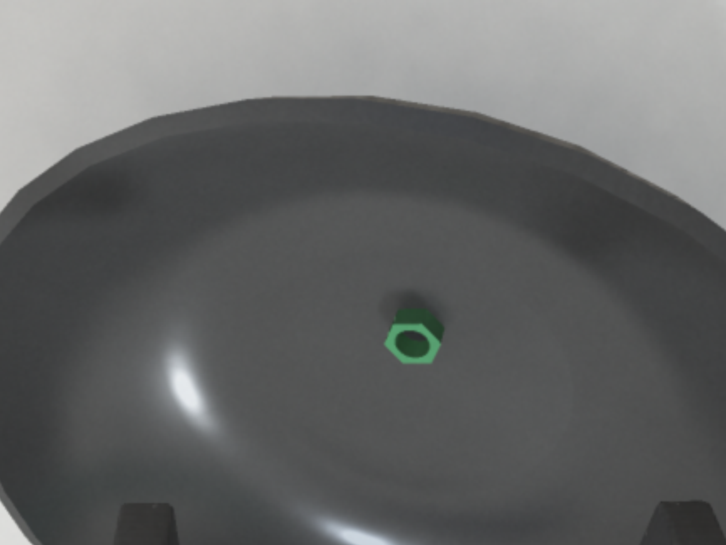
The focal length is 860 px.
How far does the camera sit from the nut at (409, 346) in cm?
17.0 cm.
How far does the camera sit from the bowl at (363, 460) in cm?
19.6 cm.
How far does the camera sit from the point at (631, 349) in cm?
15.9 cm.
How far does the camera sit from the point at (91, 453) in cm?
18.6 cm.
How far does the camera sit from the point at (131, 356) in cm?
18.0 cm.
